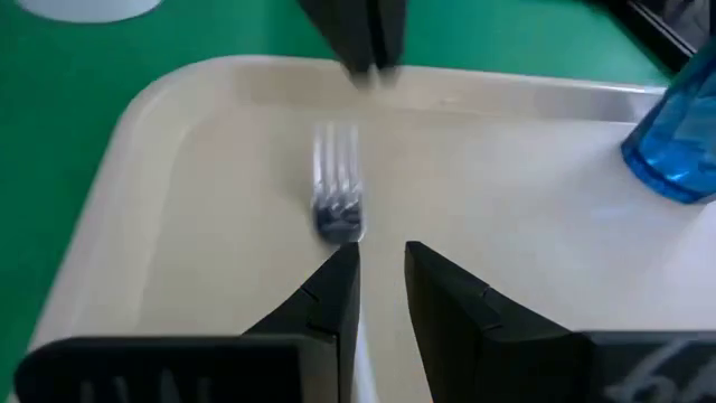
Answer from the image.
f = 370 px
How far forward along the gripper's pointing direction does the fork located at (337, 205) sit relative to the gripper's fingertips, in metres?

about 0.081 metres

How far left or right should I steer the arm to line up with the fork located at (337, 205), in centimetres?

2.0 centimetres to the left

